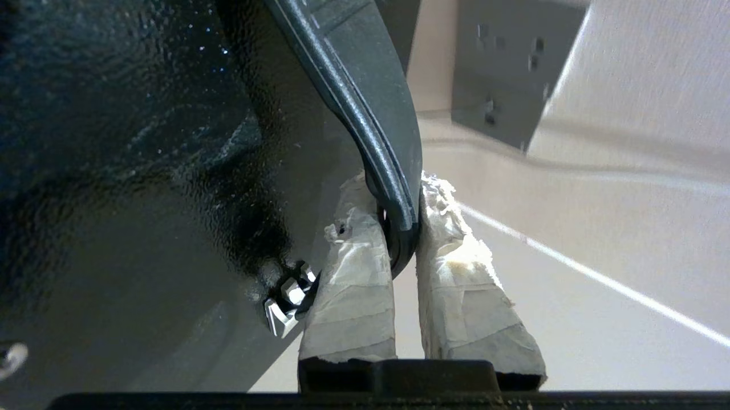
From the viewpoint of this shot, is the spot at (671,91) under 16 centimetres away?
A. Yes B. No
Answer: B
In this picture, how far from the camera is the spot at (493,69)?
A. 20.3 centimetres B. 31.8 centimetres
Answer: B
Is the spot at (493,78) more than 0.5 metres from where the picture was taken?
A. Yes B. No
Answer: B
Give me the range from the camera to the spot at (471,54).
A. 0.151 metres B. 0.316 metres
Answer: B
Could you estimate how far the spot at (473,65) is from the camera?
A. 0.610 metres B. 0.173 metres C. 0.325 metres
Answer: C
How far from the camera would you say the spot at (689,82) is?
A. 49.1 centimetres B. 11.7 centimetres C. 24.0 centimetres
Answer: C
